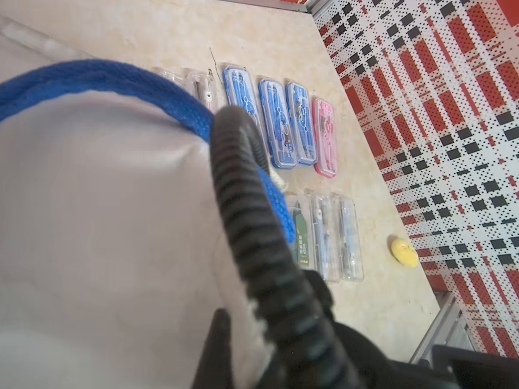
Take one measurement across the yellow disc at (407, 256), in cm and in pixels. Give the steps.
Real size ≈ 6.7 cm
Endpoints: (394, 240), (415, 266)
Size in pixels = sqrt((415 - 394)^2 + (266 - 240)^2) = 33 px
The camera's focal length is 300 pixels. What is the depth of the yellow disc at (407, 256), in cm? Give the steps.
Distance from the camera = focal length * real size / size in pixels = 300 * 6.7 / 33 = 60.9 cm
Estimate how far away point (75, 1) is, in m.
0.402
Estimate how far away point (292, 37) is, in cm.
67.8
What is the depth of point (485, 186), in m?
0.613
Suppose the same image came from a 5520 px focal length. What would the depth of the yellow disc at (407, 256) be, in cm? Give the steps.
Distance from the camera = focal length * real size / size in pixels = 5520 * 6.7 / 33 = 1120.7 cm
